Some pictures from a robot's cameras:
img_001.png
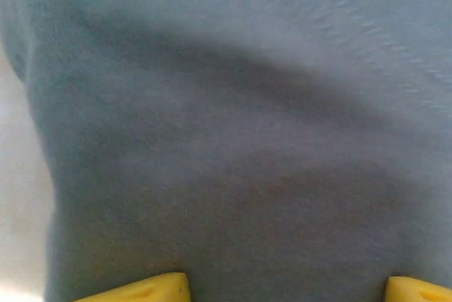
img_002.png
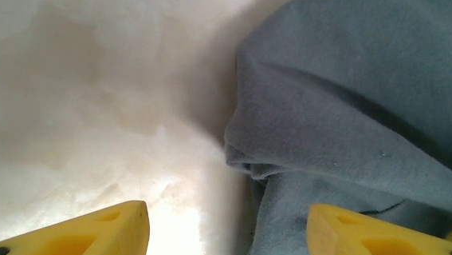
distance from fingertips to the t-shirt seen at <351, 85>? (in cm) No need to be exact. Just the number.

10

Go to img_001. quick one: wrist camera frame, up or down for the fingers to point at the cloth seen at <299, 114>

up

